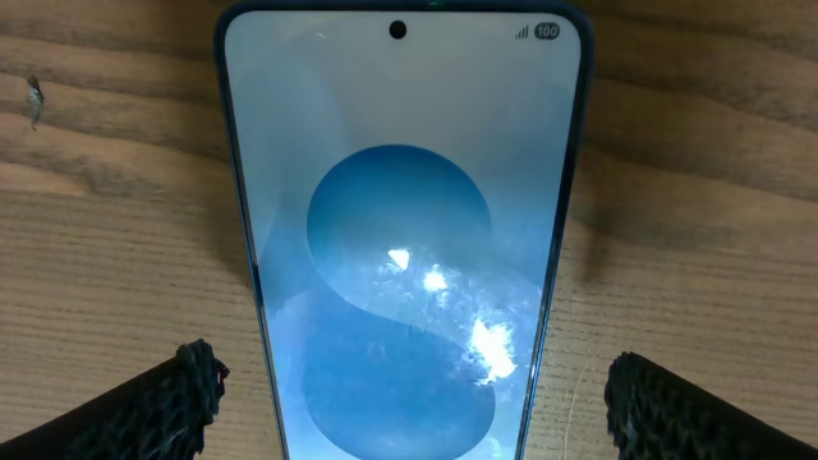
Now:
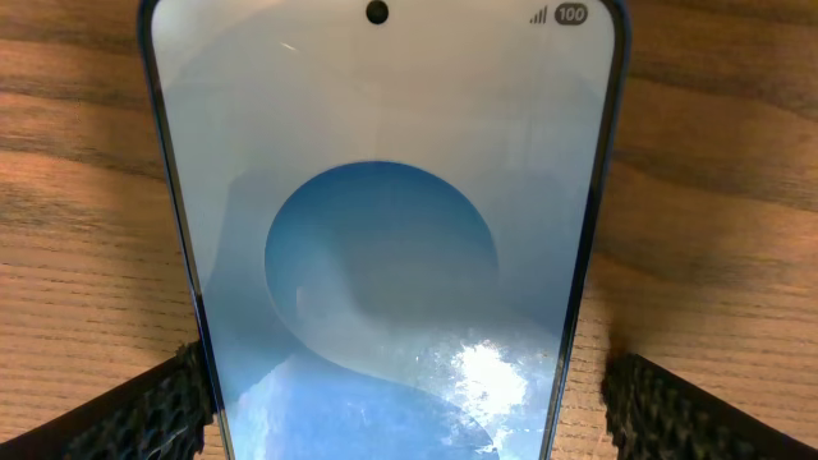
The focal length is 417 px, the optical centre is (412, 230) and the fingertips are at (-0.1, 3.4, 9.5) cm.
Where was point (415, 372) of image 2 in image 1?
[425, 316]
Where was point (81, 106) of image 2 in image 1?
[163, 102]
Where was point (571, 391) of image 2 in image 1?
[555, 337]
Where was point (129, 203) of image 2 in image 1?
[197, 179]
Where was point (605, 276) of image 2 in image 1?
[581, 240]
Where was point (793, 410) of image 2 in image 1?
[740, 355]
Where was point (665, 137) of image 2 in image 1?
[627, 126]
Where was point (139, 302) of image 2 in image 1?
[202, 260]
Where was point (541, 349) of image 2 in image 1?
[526, 298]
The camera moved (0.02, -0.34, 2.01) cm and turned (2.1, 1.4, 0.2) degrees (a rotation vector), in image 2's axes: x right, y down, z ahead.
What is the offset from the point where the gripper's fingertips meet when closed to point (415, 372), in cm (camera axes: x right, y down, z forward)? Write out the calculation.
Same point in image 1: (425, 316)
Lens distortion: small
Without the rotation = (425, 316) rotated by (-2.1, -1.4, -0.2) degrees = (415, 332)
Parallax in y = 332 - 372 = -40 px
Pixels from centre = 332 - 230 = 102 px
Depth = (focal length · move down - pixels from centre · move ahead) / parallax = (417 · (-0.34) - 102 · 2.01) / (-40) = (-141.78 - 205.02) / (-40) = -346.8 / (-40) = 8.7 cm
Right of the camera = (x - centre x) · depth / focal length = (415 - 412) · 8.7 / 417 = 0.1 cm
Down from the camera = (y - centre y) · depth / focal length = (372 - 230) · 8.7 / 417 = 3.0 cm
From the fingertips = (right, down, depth) - fingertips = (0.1, 3.0, 8.7) - (-0.1, 3.4, 9.5) = (0.2, -0.4, -0.8) cm
Between the fingers? yes
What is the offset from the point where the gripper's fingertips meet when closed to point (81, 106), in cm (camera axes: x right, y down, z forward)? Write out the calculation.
Same point in image 1: (163, 102)
Lens distortion: small
Without the rotation = (163, 102) rotated by (-2.1, -1.4, -0.2) degrees = (151, 118)
Parallax in x = 151 - 81 = 70 px
Pixels from centre = 151 - 412 = -261 px
Depth = (focal length · move right - pixels from centre · move ahead) / parallax = (417 · 0.02 - (-261) · 2.01) / 70 = (8.34 - (-524.61)) / 70 = 532.95 / 70 = 7.6 cm
Right of the camera = (x - centre x) · depth / focal length = (81 - 412) · 7.6 / 417 = -6.0 cm
Down from the camera = (y - centre y) · depth / focal length = (106 - 230) · 7.6 / 417 = -2.3 cm
From the fingertips = (right, down, depth) - fingertips = (-6.0, -2.3, 7.6) - (-0.1, 3.4, 9.5) = (-5.9, -5.7, -1.9) cm
Between the fingers? no
